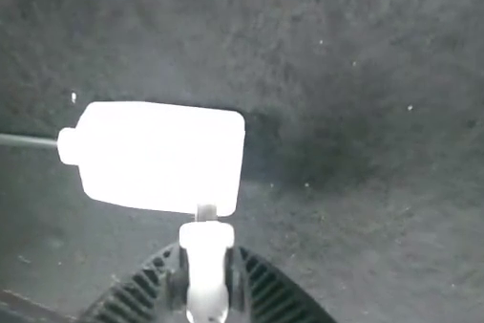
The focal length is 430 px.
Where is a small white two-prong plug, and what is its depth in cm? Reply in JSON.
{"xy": [206, 269], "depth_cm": 12.5}
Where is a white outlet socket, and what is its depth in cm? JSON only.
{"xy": [161, 156], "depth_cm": 12.9}
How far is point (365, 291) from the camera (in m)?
0.196
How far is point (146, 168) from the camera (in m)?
0.132
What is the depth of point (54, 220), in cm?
17.7
